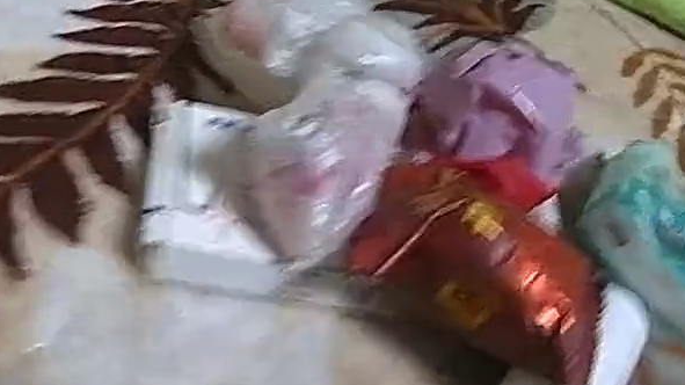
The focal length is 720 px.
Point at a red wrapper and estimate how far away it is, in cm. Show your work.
Position in the image: (487, 275)
Opposite edges: (457, 331), (525, 217)
Span in pixels = sqrt((525 - 457)^2 + (331 - 217)^2) = 133 px
Actual span: about 3.2 cm
Depth = focal length * actual span / span in pixels = 720 * 3.2 / 133 = 17.3 cm
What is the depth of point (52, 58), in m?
0.198
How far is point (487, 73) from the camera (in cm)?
18.6
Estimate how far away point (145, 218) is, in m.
0.169
